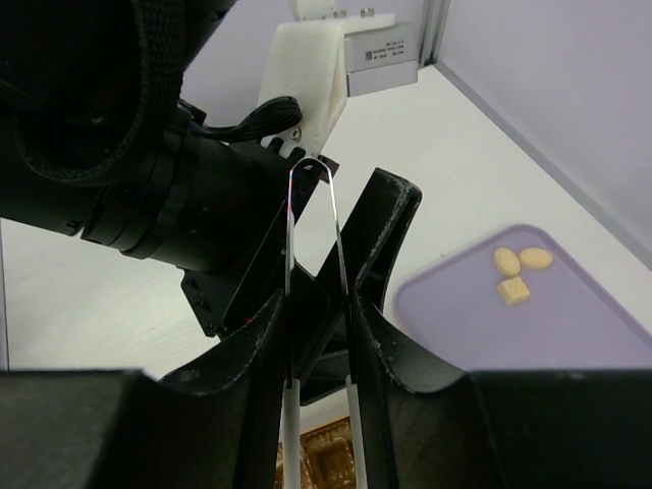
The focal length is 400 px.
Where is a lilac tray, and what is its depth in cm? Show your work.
Pixel: (572, 325)
Edge pixels: (394, 299), (609, 296)
Apparent size = √((609 - 394)² + (299 - 296)²) = 215 px
Physical size ≈ 23.9 cm
Distance from the camera = focal length · physical size / apparent size = 400 · 23.9 / 215 = 44.5 cm
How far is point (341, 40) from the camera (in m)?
0.152
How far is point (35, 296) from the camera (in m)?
0.471
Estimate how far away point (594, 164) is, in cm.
51.5
